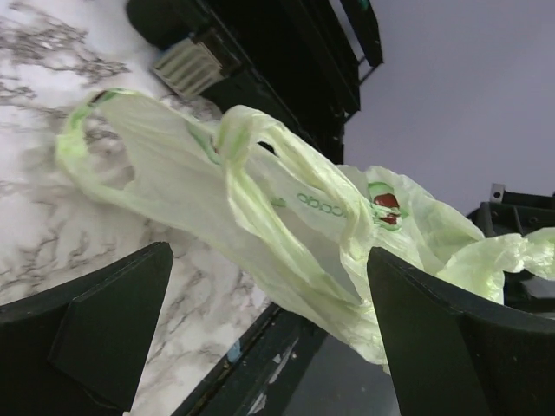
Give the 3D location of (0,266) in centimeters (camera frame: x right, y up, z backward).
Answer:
(-22.0, -4.3, -26.5)

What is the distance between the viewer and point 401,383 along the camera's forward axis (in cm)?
10.4

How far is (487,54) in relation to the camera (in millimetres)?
712

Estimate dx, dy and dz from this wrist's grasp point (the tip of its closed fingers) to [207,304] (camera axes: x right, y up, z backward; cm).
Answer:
(-8.7, -10.1, -29.1)

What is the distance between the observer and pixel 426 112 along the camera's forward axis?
0.798 m

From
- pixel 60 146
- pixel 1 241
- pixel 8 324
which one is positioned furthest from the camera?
pixel 60 146

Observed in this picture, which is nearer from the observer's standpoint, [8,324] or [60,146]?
[8,324]

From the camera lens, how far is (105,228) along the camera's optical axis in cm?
34.3

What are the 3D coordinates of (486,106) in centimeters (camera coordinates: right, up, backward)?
(45.7, 23.4, -74.1)

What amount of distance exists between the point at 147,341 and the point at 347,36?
71.8 cm

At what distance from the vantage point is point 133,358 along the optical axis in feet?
0.368

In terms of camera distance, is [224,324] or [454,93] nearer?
[224,324]

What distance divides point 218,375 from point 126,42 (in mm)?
432

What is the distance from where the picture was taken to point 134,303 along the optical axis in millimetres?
113

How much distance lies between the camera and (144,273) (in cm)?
12.0

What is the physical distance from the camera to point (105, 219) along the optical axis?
345 millimetres

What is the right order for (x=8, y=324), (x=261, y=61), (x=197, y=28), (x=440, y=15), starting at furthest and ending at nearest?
(x=440, y=15), (x=261, y=61), (x=197, y=28), (x=8, y=324)

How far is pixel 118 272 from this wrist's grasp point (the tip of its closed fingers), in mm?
63

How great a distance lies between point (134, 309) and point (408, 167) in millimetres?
844

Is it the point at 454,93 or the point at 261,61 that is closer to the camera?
the point at 261,61

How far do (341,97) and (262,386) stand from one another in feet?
1.662

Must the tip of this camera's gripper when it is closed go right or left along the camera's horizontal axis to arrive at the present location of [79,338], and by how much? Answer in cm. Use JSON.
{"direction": "left", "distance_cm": 4.3}

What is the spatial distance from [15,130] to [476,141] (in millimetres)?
838

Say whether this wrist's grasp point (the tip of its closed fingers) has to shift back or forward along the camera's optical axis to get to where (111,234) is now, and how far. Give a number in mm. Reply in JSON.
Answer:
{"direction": "forward", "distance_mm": 198}

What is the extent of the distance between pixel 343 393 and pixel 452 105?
68.0 centimetres

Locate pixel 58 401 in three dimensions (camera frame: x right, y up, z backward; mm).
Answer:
(-51, -44, -77)

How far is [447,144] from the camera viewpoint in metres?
0.800
